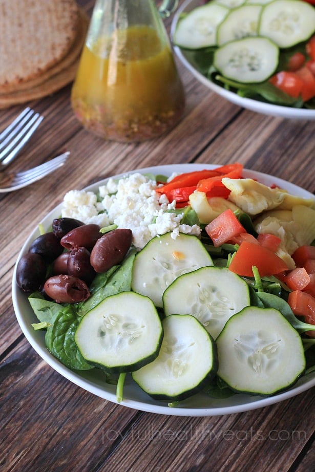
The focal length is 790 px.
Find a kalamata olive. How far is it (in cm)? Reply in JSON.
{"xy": [66, 289], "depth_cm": 47.0}
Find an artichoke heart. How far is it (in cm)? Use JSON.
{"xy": [209, 206], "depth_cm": 49.3}
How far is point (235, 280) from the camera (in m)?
0.455
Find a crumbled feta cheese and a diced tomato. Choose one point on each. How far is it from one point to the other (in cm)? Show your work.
Crumbled feta cheese: pixel (128, 208), depth ≈ 50.7 cm
Diced tomato: pixel (256, 260), depth ≈ 46.6 cm
Gap in the image plane ≈ 8.4 cm
Depth gap = 50.7 - 46.6 = 4.1 cm
Distance = sqrt(gap in the image plane^2 + depth gap^2) = sqrt(8.4^2 + 4.1^2) = 9.3 cm
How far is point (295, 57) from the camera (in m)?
0.661
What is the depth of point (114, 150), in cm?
65.1
